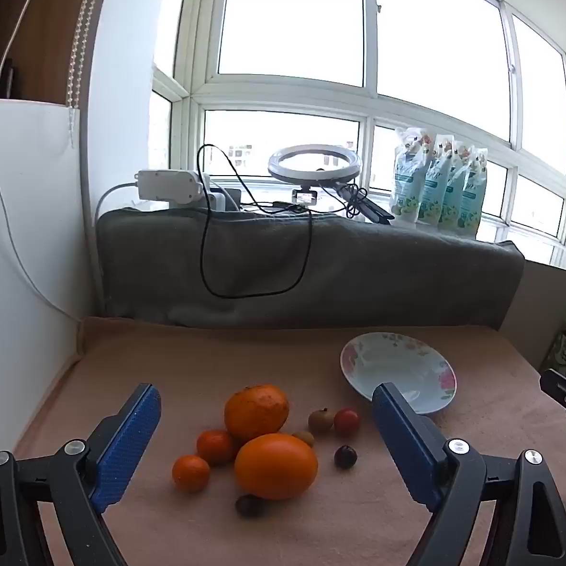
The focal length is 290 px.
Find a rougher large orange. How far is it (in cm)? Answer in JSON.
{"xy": [257, 411], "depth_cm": 27.5}
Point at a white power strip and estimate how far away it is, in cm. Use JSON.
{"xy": [168, 183], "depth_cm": 41.0}
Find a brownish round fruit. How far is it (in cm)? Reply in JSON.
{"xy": [320, 420], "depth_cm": 31.4}
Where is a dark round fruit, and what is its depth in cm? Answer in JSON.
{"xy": [345, 456], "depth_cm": 27.1}
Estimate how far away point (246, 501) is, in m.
0.225
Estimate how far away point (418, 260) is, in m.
0.442
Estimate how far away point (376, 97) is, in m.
0.922
